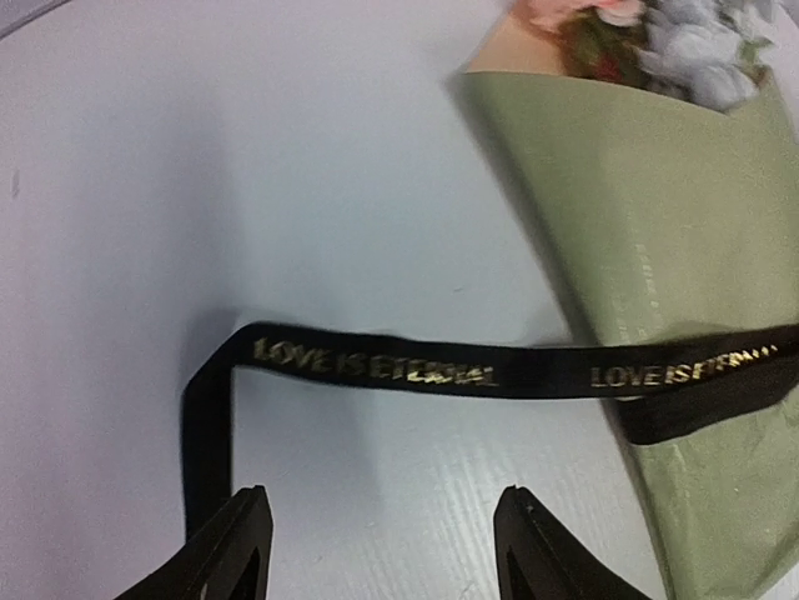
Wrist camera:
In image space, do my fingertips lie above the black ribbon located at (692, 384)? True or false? false
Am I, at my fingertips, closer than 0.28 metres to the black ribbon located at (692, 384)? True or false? true
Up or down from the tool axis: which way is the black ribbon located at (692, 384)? down
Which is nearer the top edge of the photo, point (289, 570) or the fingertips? the fingertips
